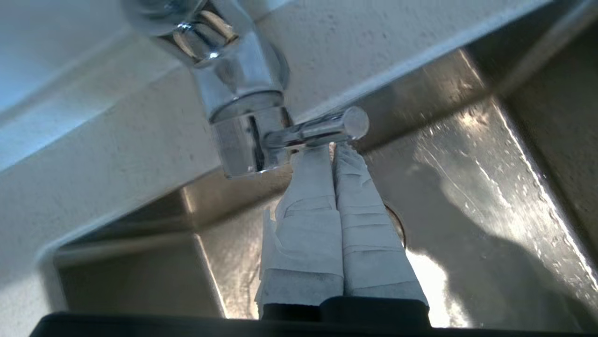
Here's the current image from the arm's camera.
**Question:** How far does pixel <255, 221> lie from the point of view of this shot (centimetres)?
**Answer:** about 49.0 cm

